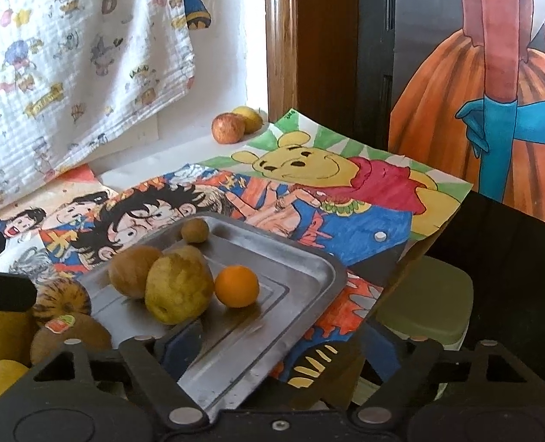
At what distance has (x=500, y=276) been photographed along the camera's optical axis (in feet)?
2.036

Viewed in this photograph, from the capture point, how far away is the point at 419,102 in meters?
0.627

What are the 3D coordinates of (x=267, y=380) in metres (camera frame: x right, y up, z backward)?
(-0.003, -0.101, -0.188)

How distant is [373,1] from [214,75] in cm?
40.3

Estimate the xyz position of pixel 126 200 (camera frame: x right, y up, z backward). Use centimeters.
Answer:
(-20.2, 3.1, -41.4)

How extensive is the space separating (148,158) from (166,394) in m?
0.564

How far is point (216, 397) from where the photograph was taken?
177 mm

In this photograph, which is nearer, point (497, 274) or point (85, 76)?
point (85, 76)

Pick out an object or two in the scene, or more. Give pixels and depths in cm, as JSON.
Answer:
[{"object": "small orange", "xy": [236, 286], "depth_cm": 23.2}, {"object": "red apple", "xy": [228, 128], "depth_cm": 57.8}]

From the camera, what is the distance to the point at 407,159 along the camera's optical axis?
19.17 inches

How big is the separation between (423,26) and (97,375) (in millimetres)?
745

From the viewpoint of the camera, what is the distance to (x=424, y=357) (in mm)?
76

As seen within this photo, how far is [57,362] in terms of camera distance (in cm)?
6.4

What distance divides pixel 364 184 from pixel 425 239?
0.139 metres

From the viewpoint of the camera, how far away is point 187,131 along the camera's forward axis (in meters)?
0.616

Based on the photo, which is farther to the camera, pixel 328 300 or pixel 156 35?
pixel 156 35

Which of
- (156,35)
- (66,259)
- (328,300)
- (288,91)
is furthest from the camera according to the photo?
(288,91)

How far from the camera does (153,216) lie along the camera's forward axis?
0.377m
